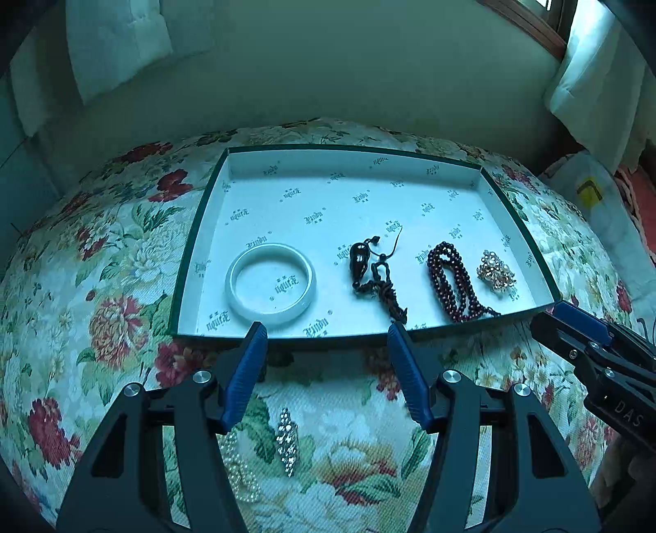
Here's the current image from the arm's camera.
In the real scene, the surface at x=293, y=411 and the surface at x=333, y=87 are separated by 492 mm, point to point.
Given the surface at x=293, y=411 and the surface at x=411, y=263, the farther one from the lens is the surface at x=411, y=263.
Of the two, the surface at x=333, y=87 and the surface at x=424, y=412, the farther is the surface at x=333, y=87.
From the viewpoint, the surface at x=472, y=115 is farther than the surface at x=196, y=354 by approximately 294 mm.
